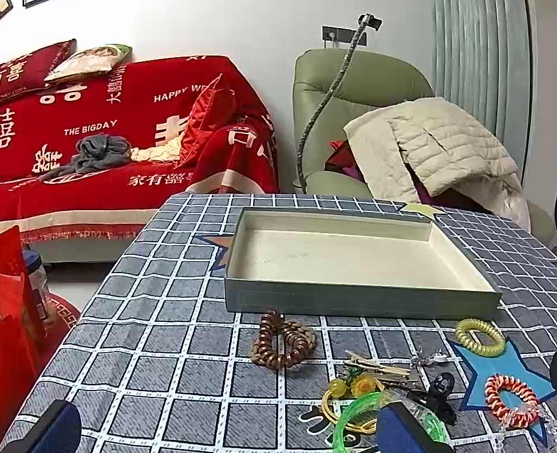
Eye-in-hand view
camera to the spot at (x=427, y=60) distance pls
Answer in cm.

about 188.3 cm

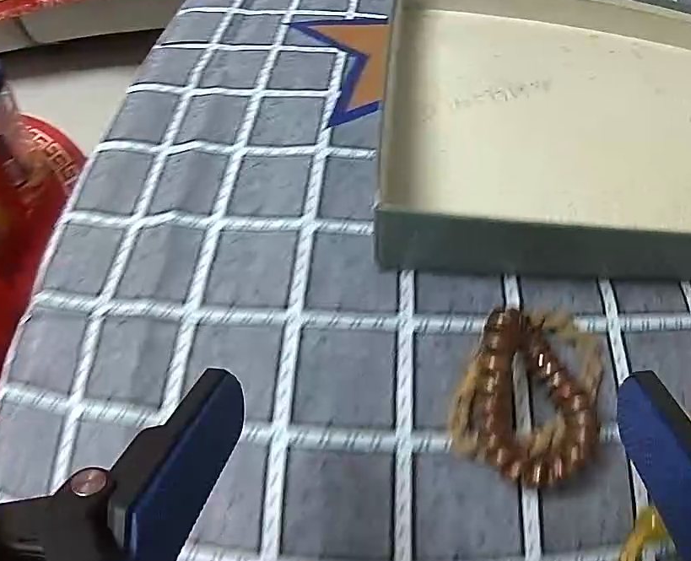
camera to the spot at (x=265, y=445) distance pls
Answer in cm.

about 16.1 cm

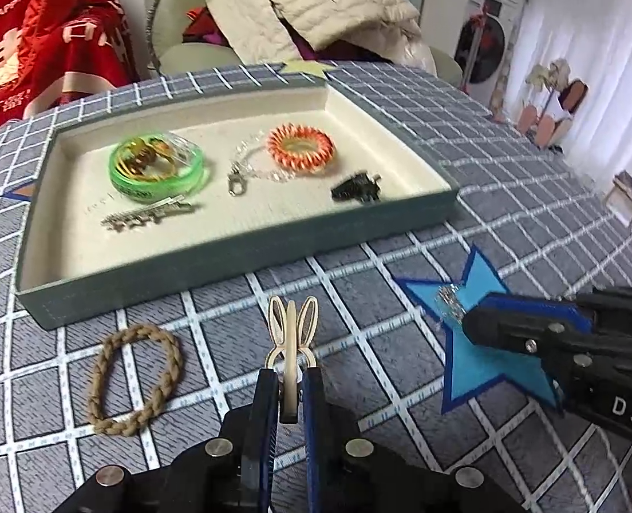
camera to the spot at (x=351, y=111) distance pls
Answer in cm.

about 34.0 cm

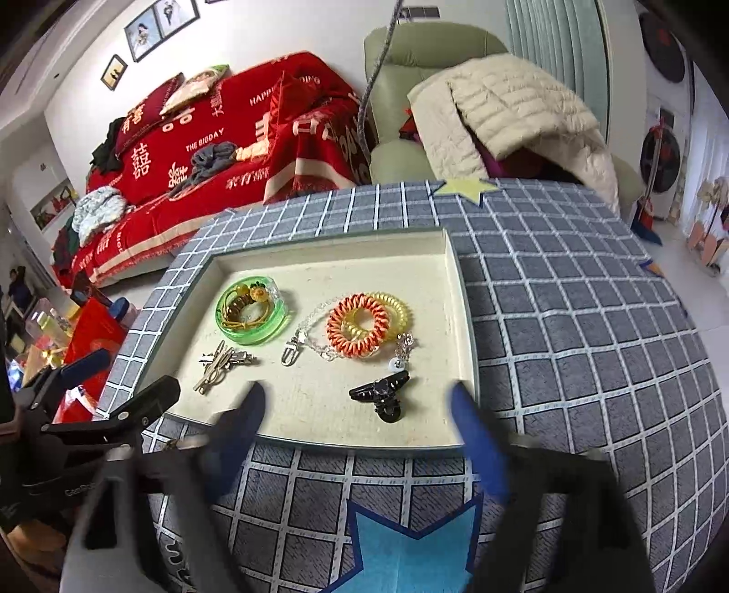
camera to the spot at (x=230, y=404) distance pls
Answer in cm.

about 21.4 cm

